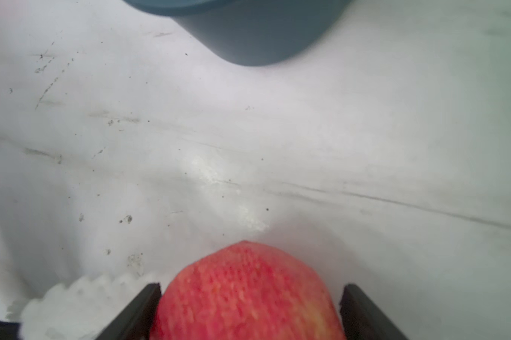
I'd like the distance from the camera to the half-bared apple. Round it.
7 centimetres.
